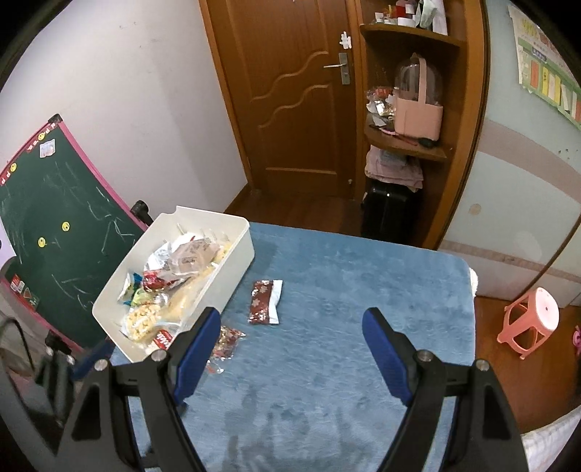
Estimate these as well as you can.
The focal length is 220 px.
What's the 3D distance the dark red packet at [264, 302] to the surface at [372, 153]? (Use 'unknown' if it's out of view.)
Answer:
996 millimeters
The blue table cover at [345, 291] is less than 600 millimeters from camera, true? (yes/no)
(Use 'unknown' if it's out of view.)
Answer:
Yes
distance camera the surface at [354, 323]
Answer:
328 millimeters
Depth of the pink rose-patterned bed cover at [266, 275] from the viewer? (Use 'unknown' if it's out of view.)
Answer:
unknown
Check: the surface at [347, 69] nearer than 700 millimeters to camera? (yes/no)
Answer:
No
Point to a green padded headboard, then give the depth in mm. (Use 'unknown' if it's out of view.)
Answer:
unknown
